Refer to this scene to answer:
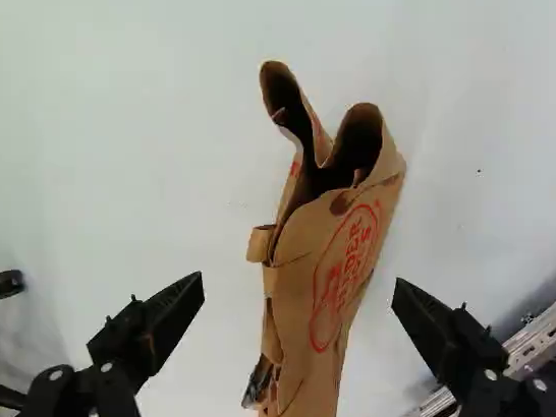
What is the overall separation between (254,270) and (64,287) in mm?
519

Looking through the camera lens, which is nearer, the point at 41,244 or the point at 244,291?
the point at 244,291

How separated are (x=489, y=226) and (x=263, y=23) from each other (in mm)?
511

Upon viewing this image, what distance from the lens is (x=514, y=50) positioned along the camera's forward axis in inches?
13.41

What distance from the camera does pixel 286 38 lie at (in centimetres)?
41.3

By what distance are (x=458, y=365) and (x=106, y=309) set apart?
76.6 cm

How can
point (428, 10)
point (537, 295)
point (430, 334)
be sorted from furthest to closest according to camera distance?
point (537, 295) > point (428, 10) > point (430, 334)

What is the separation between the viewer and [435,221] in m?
0.412

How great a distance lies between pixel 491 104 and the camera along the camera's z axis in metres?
0.361

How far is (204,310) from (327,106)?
0.505 m

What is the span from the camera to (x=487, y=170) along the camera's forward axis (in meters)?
0.378

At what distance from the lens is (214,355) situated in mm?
586

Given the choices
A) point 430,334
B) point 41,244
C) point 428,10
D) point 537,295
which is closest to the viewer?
point 430,334

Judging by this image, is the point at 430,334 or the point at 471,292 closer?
the point at 430,334

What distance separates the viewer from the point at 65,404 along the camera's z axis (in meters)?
0.095

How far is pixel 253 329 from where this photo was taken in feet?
1.787

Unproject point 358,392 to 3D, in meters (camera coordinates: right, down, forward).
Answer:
(0.187, 0.427, 0.518)

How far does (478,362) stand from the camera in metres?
0.099

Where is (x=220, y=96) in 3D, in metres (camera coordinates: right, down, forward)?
(-0.101, -0.198, 0.456)

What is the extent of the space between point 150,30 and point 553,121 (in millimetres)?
682

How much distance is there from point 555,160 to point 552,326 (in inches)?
10.62

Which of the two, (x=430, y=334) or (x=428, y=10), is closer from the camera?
(x=430, y=334)

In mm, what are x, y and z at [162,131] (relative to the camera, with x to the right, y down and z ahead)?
(-219, -146, 495)
